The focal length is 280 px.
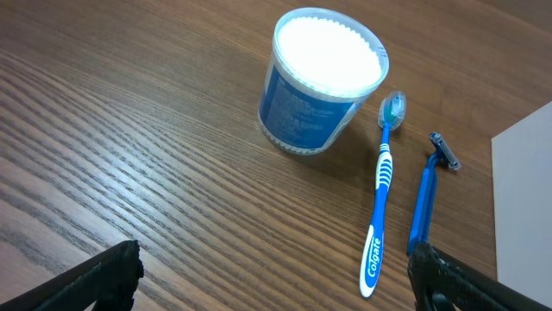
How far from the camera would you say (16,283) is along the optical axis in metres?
0.155

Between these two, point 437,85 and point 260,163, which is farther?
point 437,85

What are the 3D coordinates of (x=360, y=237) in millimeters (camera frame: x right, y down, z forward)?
(64, 61, 212)

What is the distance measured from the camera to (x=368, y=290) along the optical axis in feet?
0.619

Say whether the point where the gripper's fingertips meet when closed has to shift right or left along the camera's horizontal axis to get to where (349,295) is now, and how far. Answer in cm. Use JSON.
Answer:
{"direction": "right", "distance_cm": 5.0}

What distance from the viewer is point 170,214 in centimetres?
19.1

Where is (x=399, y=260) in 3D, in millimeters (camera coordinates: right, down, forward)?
(92, 78, 209)

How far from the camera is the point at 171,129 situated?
22.5cm

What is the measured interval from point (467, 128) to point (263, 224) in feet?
0.831

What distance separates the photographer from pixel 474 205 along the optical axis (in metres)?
0.250

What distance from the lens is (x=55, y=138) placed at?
7.93 inches

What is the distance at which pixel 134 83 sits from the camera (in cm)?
24.1

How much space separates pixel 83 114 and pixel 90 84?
0.032 m

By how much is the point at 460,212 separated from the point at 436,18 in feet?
1.040

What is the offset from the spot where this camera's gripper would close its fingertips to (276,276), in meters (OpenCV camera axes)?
(0.001, 0.046, 0.090)

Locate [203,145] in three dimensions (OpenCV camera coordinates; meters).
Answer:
(-0.058, -0.008, 0.224)

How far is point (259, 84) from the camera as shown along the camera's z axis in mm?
270

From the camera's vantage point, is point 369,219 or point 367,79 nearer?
point 367,79

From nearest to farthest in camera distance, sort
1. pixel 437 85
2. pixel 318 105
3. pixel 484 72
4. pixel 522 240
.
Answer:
pixel 318 105 → pixel 522 240 → pixel 437 85 → pixel 484 72

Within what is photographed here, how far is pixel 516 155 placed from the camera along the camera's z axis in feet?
0.836

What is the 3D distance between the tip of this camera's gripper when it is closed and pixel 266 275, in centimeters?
10.0

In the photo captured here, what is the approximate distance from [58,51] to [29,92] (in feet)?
0.161

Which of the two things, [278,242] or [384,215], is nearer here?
[278,242]

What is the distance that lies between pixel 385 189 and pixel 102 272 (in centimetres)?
20.5

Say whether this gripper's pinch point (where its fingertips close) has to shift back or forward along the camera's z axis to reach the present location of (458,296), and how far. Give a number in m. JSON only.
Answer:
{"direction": "back", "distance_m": 0.024}

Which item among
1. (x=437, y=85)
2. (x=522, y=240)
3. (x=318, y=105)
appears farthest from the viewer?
(x=437, y=85)

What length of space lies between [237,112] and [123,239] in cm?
13.1
